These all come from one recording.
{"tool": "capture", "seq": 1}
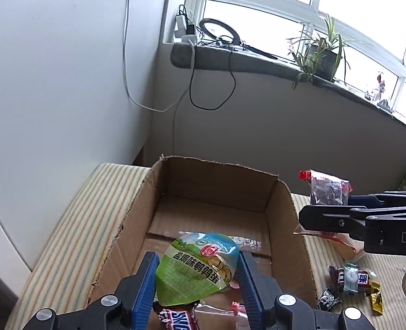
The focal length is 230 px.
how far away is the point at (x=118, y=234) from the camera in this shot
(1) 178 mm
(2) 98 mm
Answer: (1) 178 mm
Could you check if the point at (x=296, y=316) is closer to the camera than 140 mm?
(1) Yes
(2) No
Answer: (1) Yes
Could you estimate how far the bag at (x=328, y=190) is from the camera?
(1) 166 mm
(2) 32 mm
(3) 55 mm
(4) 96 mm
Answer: (1) 166 mm
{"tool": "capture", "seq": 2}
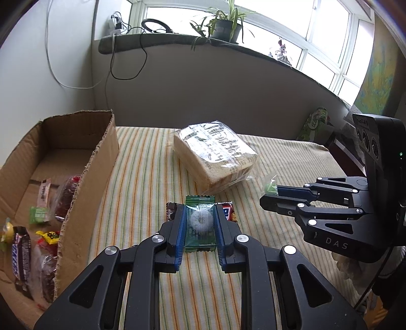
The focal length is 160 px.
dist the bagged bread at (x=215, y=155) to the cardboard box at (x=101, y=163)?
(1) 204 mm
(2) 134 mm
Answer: (2) 134 mm
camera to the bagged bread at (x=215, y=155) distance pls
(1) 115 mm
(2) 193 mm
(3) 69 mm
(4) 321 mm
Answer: (2) 193 mm
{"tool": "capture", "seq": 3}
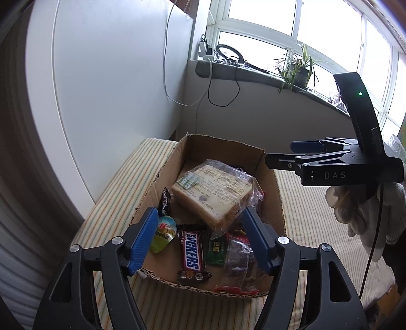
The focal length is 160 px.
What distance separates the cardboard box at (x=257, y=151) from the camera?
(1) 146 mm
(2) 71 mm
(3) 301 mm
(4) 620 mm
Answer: (3) 301 mm
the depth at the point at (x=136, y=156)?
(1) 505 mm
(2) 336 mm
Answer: (2) 336 mm
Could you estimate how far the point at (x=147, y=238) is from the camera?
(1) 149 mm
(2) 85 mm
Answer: (2) 85 mm
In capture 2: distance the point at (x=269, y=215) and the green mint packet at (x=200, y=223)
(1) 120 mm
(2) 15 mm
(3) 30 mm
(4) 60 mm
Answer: (1) 120 mm
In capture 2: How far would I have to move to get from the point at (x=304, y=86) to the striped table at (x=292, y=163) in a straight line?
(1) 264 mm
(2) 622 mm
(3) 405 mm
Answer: (2) 622 mm
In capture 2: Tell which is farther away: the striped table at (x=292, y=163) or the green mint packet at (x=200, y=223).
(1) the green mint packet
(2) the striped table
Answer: (2) the striped table
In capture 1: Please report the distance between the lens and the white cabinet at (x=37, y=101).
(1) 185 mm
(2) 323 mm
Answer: (1) 185 mm
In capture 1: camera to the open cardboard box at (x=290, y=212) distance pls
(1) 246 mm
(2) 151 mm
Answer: (1) 246 mm
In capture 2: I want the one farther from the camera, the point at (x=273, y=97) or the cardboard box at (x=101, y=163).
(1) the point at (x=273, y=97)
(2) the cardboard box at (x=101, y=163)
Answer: (1) the point at (x=273, y=97)
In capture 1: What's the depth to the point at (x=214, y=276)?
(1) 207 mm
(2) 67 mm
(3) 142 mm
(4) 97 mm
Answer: (4) 97 mm
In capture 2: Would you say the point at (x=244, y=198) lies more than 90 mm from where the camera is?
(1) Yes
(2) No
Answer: (1) Yes
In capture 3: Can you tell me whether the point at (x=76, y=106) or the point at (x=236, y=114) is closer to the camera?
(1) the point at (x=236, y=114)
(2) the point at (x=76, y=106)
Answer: (2) the point at (x=76, y=106)
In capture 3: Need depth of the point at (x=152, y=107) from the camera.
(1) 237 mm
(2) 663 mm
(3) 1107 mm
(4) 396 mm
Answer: (4) 396 mm
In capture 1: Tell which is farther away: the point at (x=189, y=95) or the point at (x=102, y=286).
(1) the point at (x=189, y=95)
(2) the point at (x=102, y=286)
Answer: (1) the point at (x=189, y=95)
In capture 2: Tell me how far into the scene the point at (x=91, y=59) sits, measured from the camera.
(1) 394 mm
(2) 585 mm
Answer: (1) 394 mm
